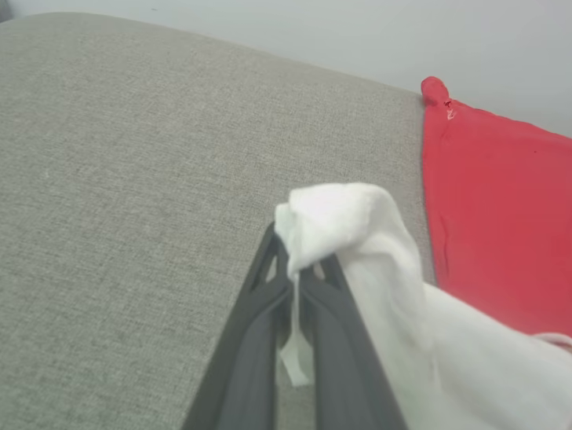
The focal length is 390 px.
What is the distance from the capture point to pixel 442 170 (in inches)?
10.64

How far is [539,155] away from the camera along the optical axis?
1.035 ft

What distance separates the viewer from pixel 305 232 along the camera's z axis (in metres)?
0.079

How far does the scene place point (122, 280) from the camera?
17.9 centimetres

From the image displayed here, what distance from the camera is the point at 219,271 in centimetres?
18.6

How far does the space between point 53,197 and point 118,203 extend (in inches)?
1.29

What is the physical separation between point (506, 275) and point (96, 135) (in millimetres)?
260

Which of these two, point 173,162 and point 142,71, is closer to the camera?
point 173,162

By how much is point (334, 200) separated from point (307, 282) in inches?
0.74

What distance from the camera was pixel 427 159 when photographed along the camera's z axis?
10.97 inches

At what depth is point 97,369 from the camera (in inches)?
6.03

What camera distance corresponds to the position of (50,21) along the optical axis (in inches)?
14.87

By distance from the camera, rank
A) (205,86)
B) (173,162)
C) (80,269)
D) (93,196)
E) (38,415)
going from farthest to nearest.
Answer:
(205,86) > (173,162) > (93,196) > (80,269) > (38,415)

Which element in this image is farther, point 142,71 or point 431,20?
point 431,20

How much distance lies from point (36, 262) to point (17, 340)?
0.037 meters

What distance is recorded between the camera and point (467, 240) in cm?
22.2

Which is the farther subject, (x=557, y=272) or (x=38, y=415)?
(x=557, y=272)

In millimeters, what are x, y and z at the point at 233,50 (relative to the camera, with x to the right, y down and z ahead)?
(-53, -165, 381)

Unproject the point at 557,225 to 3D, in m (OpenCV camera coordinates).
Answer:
(0.186, 0.007, 0.247)

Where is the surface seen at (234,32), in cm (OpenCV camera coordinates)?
(-8.2, -29.0, 60.1)

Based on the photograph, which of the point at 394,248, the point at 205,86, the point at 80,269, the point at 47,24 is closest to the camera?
the point at 394,248

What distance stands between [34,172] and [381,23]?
492mm

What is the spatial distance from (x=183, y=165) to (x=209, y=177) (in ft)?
0.061
